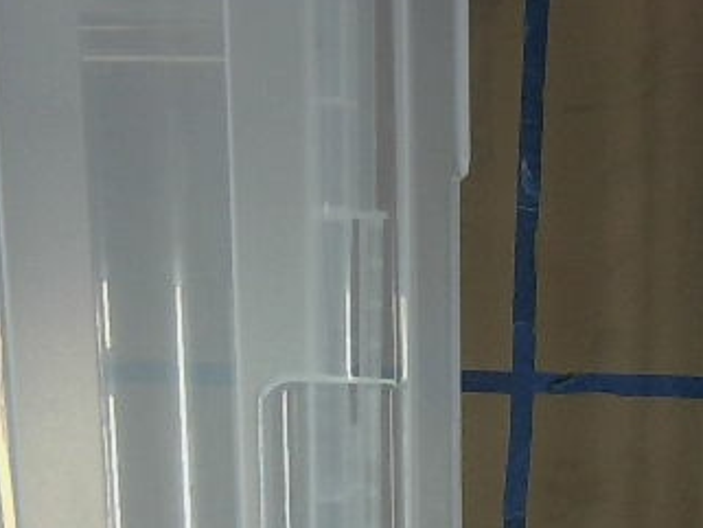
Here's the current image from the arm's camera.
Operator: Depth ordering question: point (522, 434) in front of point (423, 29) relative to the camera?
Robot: no
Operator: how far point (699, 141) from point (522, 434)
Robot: 14.9 centimeters
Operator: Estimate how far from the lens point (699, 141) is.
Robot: 43.1 centimeters
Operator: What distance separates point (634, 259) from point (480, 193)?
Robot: 7.3 centimeters
